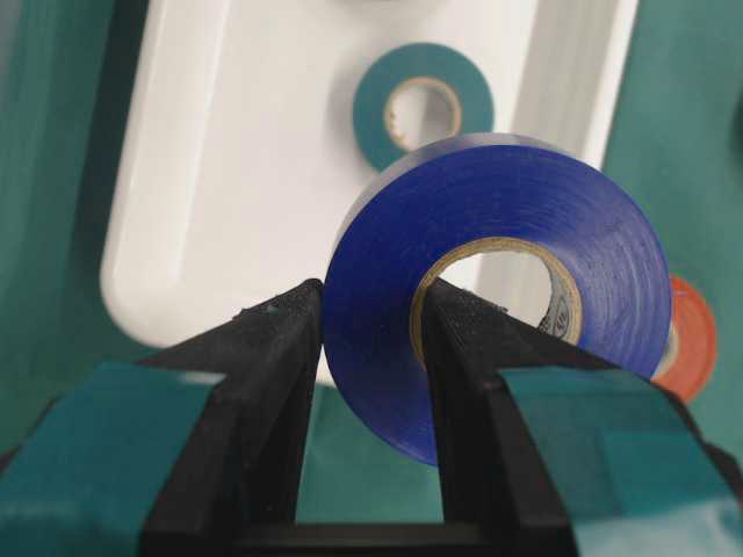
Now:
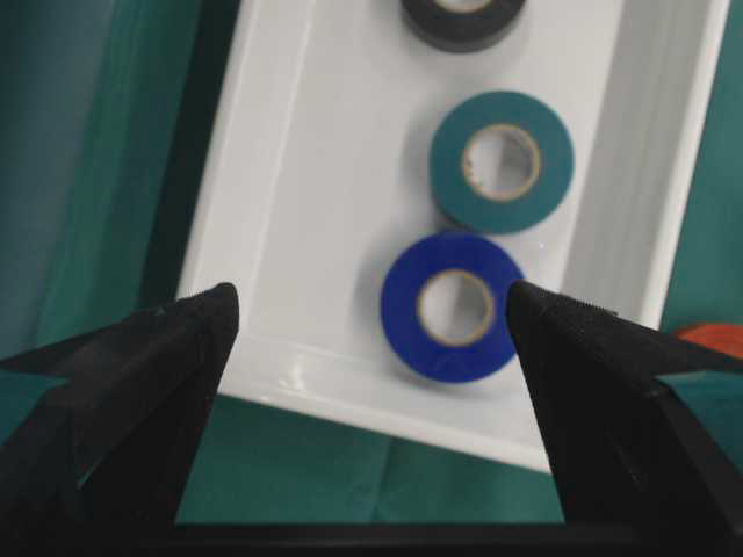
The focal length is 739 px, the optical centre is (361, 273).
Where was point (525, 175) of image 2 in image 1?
[448, 128]
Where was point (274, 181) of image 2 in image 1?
[200, 136]
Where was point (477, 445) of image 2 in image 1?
hidden
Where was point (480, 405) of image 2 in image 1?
hidden
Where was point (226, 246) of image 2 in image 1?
[153, 203]
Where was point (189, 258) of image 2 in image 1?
[115, 217]
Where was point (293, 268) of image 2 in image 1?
[222, 223]
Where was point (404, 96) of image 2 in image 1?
[328, 49]
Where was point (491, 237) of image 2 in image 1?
hidden
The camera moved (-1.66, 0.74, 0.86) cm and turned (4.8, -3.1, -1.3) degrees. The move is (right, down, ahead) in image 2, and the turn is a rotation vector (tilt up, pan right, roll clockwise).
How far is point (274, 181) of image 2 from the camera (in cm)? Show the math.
In image 1: (200, 136)
Lens distortion: small
Corrected for the turn = (200, 136) rotated by (-4.8, 3.1, 1.3) degrees = (245, 197)
Parallax in x = 245 - 274 = -29 px
Pixels from centre = 245 - 361 = -116 px
Depth = (focal length * move right - pixels from centre * move ahead) / parallax = (739 * (-1.66) - (-116) * 0.86) / (-29) = (-1226.74 - (-99.76)) / (-29) = -1126.98 / (-29) = 38.9 cm
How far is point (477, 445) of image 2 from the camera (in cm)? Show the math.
In image 1: hidden, so can't triangulate
Depth ~ 34.1 cm
